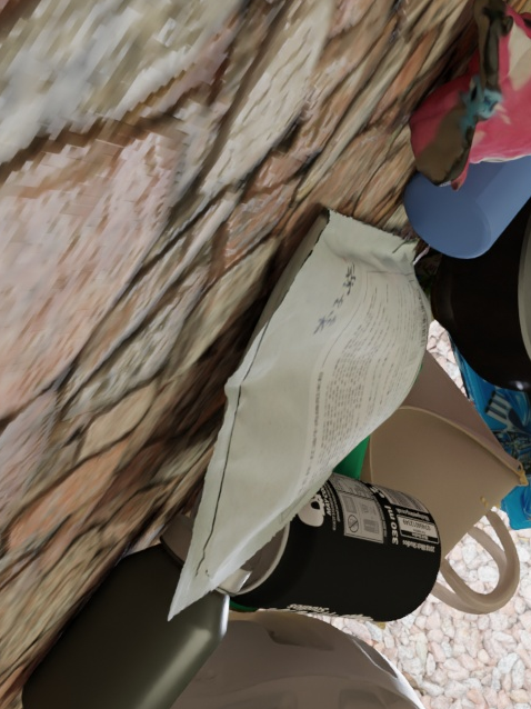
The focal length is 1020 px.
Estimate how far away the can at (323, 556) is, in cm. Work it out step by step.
Endpoints: (245, 564), (440, 563)
Real size ≈ 11.1 cm
Apparent size = √((440 - 245)² + (564 - 563)²) = 195 px
Depth = focal length × real size / apparent size = 1020 × 11.1 / 195 = 58.1 cm
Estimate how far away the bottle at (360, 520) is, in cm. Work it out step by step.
Endpoints: (380, 430), (233, 607)
Real size ≈ 14.9 cm
Apparent size = √((380 - 233)² + (607 - 430)²) = 230 px
Depth = focal length × real size / apparent size = 1020 × 14.9 / 230 = 66.1 cm
